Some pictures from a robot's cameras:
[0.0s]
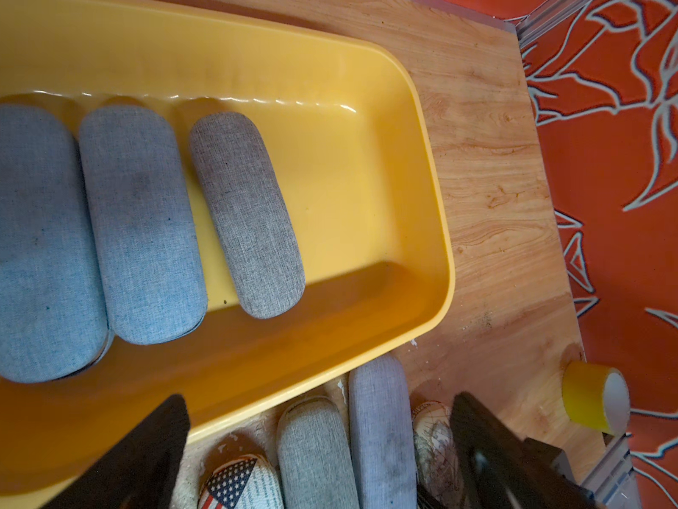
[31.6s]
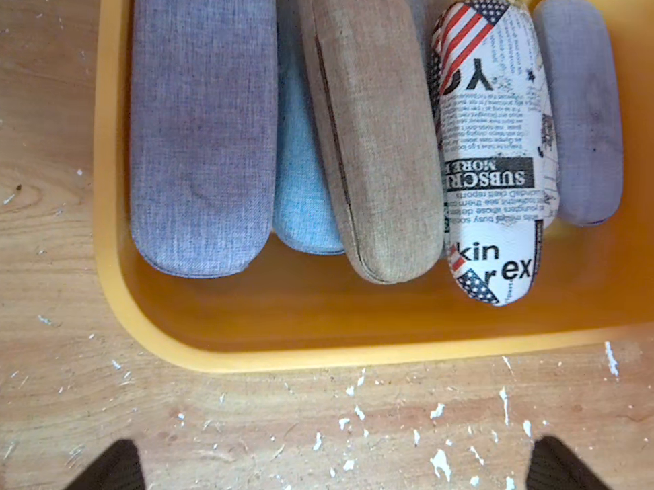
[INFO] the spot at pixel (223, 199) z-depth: 191 mm
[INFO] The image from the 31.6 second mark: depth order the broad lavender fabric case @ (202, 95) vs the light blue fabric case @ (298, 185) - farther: The light blue fabric case
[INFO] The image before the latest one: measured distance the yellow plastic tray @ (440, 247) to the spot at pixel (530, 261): 292 mm
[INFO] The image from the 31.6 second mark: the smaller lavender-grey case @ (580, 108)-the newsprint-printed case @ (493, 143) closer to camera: The newsprint-printed case
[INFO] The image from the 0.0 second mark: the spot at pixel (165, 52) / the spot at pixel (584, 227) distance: 701 mm
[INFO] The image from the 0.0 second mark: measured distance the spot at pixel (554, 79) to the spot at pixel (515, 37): 111 mm
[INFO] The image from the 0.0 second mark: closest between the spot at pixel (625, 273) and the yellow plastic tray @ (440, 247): The yellow plastic tray @ (440, 247)
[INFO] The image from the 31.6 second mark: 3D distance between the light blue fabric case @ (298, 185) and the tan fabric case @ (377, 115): 53 mm
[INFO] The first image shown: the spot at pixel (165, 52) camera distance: 189 mm
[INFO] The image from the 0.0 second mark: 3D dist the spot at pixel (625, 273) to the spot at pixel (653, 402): 210 mm
